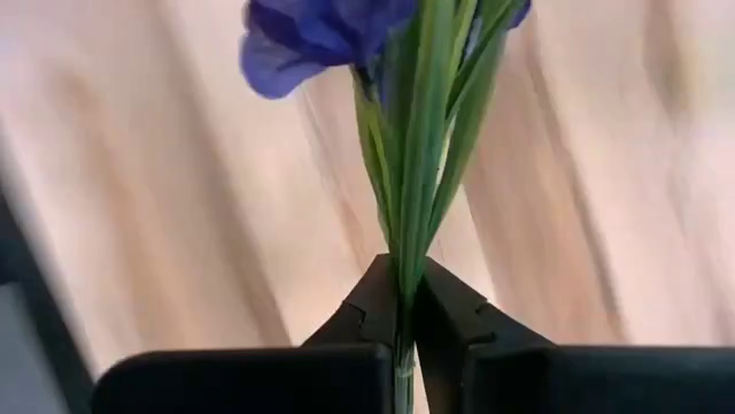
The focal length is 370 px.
What's the distance to the spot at column 541, row 327 from the camera position (mm)?
Answer: Around 151 mm.
please estimate depth for the spot at column 13, row 214
In mm, please.
Answer: Close to 170 mm.
What's the camera's distance to the spot at column 627, row 43 (mm)?
Answer: It's about 137 mm away.
Not the pixel distance, the real one: how far is the spot at column 541, row 327 from the spot at column 627, row 43 (mm)?
Answer: The distance is about 114 mm.
When you look at this picture and think about how far things are from the camera, which would you say is nearer, the spot at column 481, row 56 or the spot at column 120, row 179?
Answer: The spot at column 481, row 56 is nearer the lens.
Which one is less deep in the scene, the spot at column 25, row 159 or the spot at column 627, row 259?
Answer: the spot at column 627, row 259
How far is the spot at column 627, row 259 to the spot at column 120, row 179 (mm)?
Answer: Around 217 mm, point to point.
